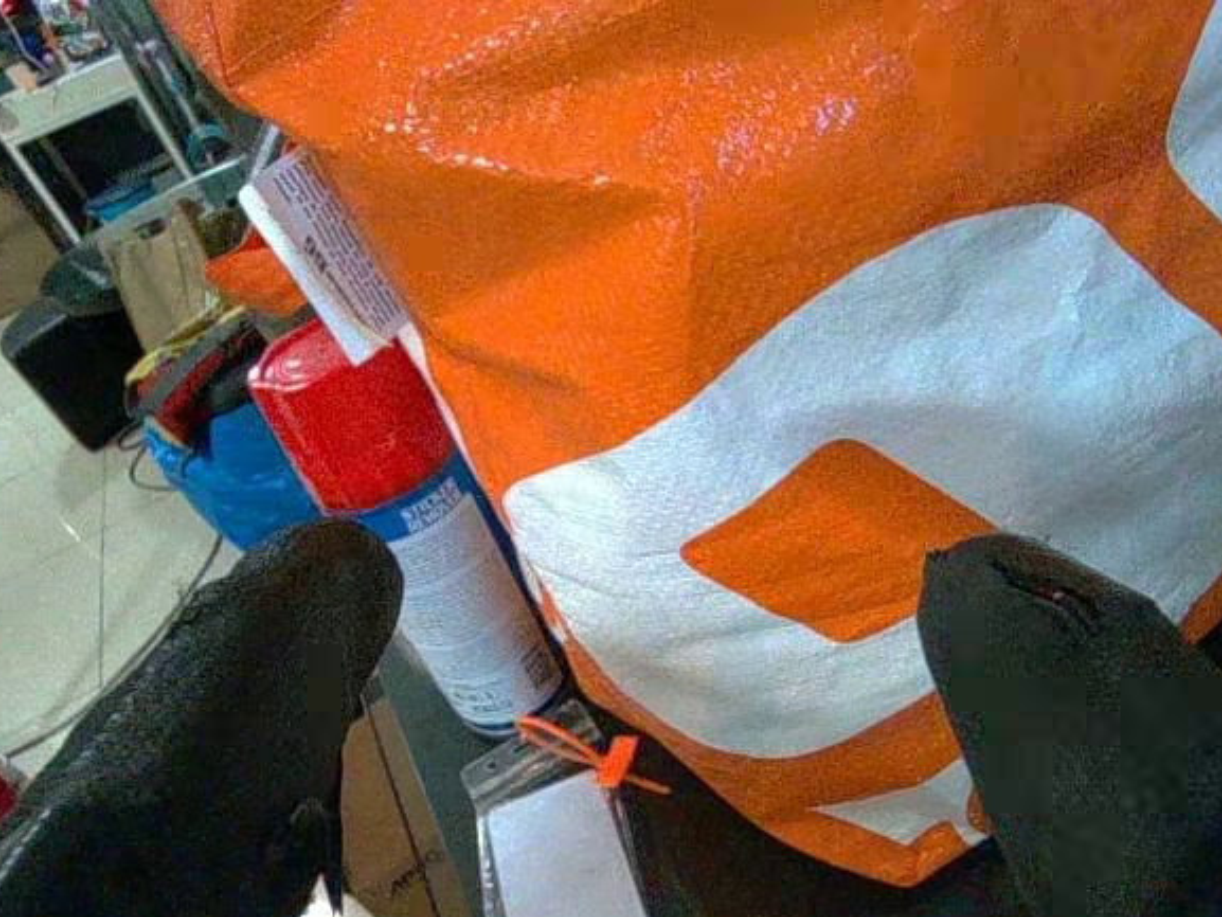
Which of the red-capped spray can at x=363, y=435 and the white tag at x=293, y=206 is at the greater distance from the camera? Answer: the red-capped spray can
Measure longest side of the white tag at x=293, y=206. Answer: about 4.1 cm
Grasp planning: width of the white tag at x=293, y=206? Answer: about 1.6 cm
